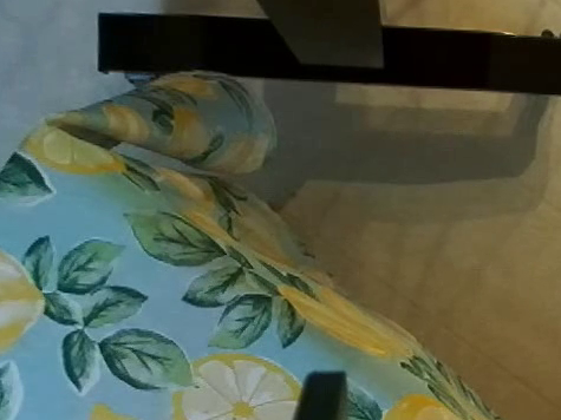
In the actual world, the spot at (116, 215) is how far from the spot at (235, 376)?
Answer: approx. 4 in
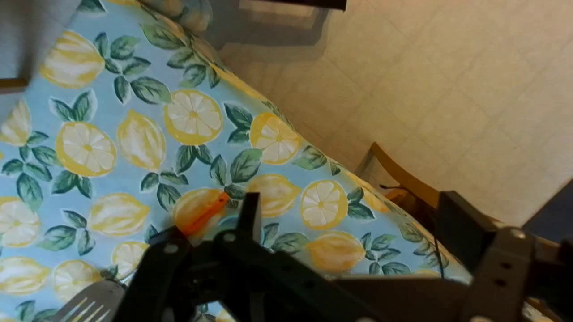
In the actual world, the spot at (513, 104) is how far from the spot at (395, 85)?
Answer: approx. 18 in
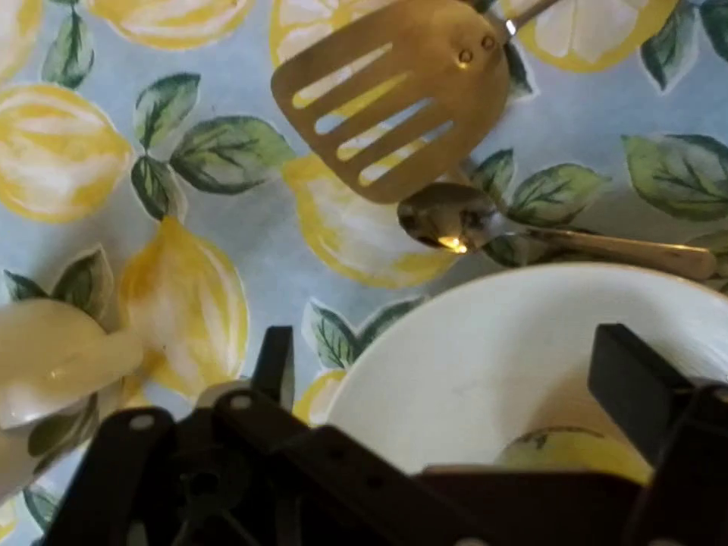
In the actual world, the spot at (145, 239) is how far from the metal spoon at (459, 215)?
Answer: approx. 6 in
